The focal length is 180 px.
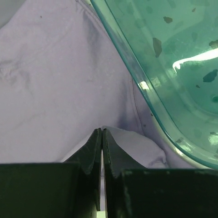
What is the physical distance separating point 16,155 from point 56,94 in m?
0.19

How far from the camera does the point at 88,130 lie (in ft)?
1.03

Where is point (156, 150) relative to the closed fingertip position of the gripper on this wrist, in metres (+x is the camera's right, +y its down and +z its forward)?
(0.075, 0.040, 0.112)

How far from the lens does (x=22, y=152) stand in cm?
39.2

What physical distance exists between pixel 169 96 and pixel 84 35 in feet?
0.53

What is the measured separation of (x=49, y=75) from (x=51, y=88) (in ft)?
0.08

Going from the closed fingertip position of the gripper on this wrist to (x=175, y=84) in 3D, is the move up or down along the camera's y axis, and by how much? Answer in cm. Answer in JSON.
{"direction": "up", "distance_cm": 5.4}

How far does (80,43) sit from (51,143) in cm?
20.0

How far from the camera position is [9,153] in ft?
1.35

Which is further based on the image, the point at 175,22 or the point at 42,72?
the point at 42,72

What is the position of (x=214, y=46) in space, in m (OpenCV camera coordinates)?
(0.130, -0.078, 0.224)

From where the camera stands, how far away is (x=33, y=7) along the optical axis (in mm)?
309

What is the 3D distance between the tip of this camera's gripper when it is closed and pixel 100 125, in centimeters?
15.5

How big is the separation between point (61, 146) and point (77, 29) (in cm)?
21.3

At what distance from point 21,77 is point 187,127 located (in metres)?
0.31

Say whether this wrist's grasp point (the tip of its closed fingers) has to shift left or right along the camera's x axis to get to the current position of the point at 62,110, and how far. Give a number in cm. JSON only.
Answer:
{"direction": "left", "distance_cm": 8.1}

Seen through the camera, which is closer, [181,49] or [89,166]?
[89,166]

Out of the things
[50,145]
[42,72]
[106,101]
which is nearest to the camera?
[106,101]

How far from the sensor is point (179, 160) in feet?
0.87

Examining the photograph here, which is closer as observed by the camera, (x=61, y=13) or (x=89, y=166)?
(x=89, y=166)

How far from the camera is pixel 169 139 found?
182 mm

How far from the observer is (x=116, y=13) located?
261 mm

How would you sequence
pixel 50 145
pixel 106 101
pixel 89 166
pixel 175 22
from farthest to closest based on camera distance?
pixel 50 145
pixel 106 101
pixel 175 22
pixel 89 166

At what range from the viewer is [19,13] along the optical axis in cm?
32.3

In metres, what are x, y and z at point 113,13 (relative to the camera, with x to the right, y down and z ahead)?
(0.007, -0.139, 0.262)

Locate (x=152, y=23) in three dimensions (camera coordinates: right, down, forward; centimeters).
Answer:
(5.9, -11.7, 24.7)

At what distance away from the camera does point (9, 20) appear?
34.8 centimetres
